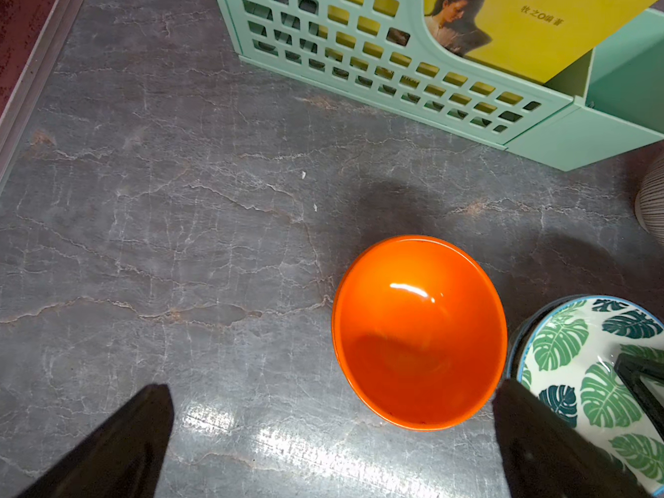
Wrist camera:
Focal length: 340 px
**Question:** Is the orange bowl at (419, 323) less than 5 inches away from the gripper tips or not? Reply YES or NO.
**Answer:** NO

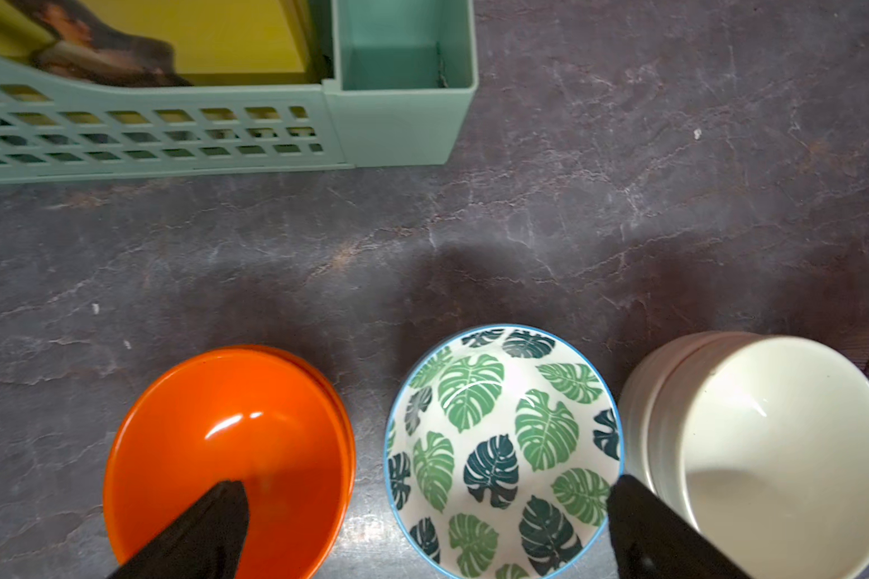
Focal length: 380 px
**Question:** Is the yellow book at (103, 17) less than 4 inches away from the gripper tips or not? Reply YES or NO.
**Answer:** NO

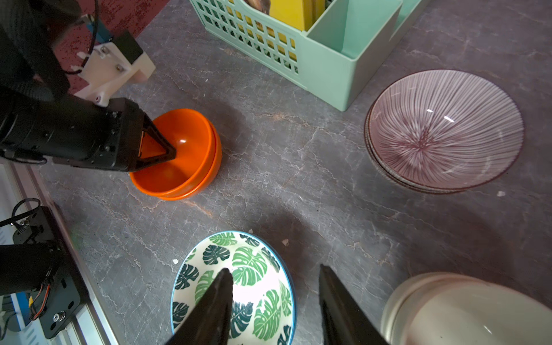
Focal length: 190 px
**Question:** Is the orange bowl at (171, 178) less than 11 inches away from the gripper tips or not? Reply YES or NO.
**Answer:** YES

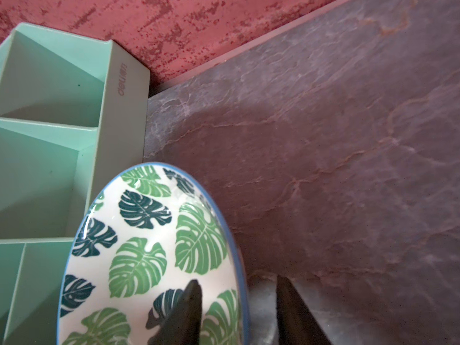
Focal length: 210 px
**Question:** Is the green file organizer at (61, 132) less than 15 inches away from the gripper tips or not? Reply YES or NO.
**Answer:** YES

